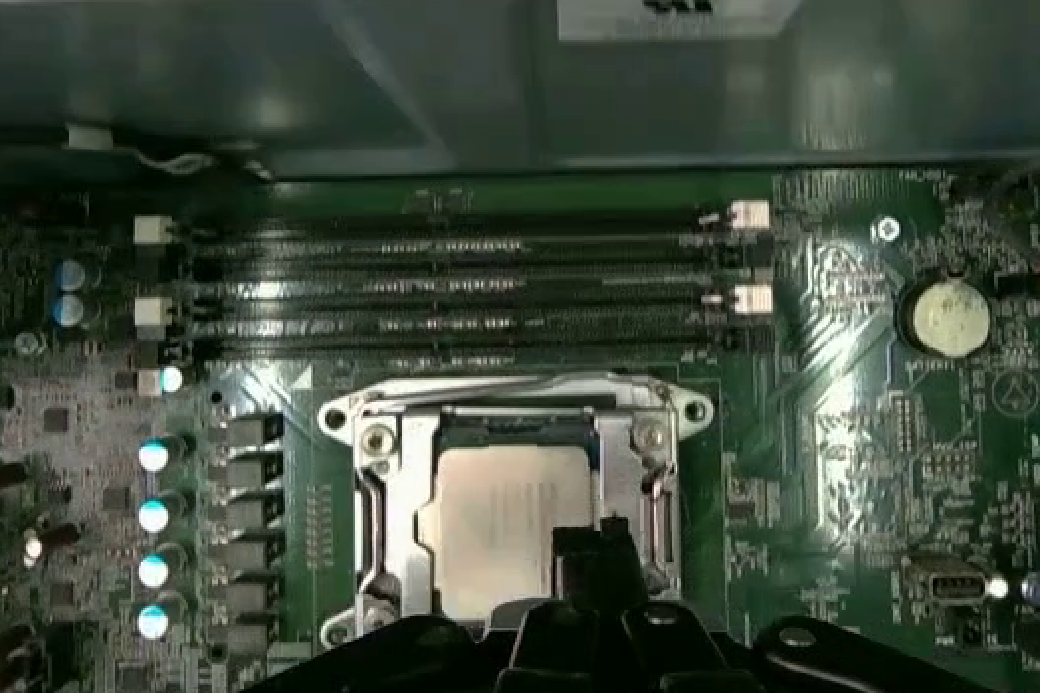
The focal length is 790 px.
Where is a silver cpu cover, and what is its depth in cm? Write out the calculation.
Pixel: (470, 464)
Edge pixels: (356, 512), (678, 503)
Apparent size = √((678 - 356)² + (512 - 503)²) = 322 px
True size ≈ 8.2 cm
Depth = focal length · true size / apparent size = 790 · 8.2 / 322 = 20.1 cm
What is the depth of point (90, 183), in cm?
20.7
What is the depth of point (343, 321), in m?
0.206
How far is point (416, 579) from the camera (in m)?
0.197
